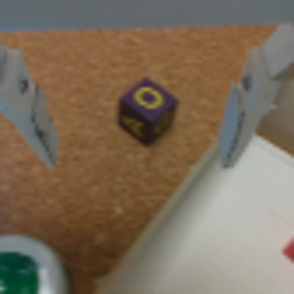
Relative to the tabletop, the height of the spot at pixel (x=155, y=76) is 0.0 cm.
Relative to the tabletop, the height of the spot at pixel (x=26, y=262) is 4.0 cm.
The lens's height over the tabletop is 25.9 cm.
